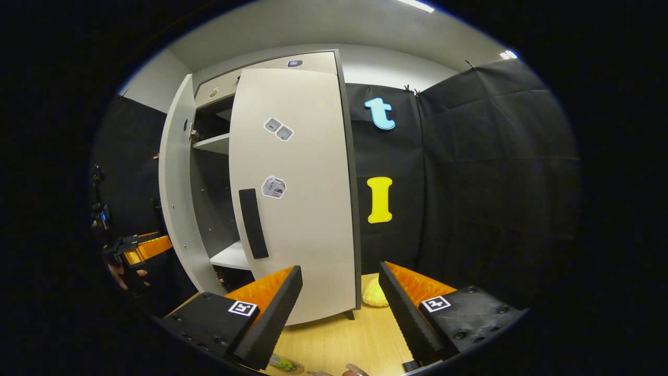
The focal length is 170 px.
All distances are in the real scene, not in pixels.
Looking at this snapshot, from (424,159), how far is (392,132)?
303mm

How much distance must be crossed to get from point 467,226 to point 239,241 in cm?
114.5

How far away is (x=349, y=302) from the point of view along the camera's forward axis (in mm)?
382

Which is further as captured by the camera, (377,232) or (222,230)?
(377,232)

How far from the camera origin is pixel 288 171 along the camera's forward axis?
1.028 feet

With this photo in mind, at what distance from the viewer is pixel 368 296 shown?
1.829 feet

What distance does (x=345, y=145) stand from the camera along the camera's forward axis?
0.360m

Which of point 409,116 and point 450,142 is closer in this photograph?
point 450,142

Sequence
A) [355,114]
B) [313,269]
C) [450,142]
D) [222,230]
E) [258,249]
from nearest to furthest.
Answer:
[258,249] < [313,269] < [222,230] < [450,142] < [355,114]

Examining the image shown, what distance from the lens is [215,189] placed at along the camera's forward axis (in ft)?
1.703

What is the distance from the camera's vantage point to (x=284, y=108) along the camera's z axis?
0.299m

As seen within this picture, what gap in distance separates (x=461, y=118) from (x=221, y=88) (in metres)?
1.150

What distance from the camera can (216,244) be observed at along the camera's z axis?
18.26 inches

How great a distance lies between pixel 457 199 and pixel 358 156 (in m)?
0.650

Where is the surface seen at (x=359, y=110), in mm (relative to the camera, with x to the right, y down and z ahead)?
(161, -597, 952)

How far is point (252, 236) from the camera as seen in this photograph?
0.924ft

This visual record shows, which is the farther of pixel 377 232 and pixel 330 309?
pixel 377 232

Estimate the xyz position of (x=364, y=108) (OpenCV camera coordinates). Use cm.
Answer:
(19.4, -61.6, 95.6)

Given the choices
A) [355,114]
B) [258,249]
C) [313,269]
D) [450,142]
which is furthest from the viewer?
[355,114]

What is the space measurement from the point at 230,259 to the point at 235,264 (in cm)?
4.5

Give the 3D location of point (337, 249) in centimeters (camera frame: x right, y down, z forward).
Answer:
(0.7, 15.1, 36.1)

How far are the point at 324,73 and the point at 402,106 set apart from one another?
3.017ft

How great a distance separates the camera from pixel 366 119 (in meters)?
0.955
